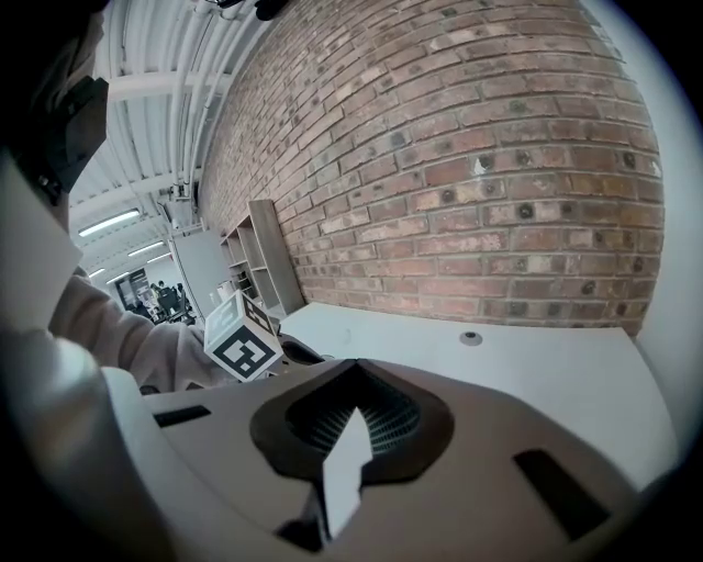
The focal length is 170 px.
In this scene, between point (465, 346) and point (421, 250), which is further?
point (421, 250)

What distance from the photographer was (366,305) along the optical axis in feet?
2.11

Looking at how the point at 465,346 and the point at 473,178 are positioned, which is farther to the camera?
the point at 465,346

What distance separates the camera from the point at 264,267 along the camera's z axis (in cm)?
78.8

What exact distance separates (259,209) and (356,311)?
2.178ft

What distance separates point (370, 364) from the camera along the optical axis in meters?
0.10

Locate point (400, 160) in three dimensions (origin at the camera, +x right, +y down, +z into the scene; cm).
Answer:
(11.5, -30.6, 36.6)

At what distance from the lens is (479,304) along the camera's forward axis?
1.260 ft

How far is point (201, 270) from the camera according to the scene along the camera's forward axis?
1.33 metres

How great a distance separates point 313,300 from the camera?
33.96 inches

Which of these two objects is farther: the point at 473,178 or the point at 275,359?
the point at 473,178

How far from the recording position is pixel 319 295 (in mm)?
815

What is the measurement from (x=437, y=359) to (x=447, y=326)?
12.6 cm

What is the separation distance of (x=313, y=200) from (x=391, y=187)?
0.32 m

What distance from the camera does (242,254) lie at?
3.545 feet

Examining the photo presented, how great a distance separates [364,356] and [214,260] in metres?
1.84

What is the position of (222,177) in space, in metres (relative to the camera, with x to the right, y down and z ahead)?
(-1.214, -0.943, 1.140)

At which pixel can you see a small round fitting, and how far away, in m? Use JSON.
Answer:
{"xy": [470, 338], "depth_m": 0.365}
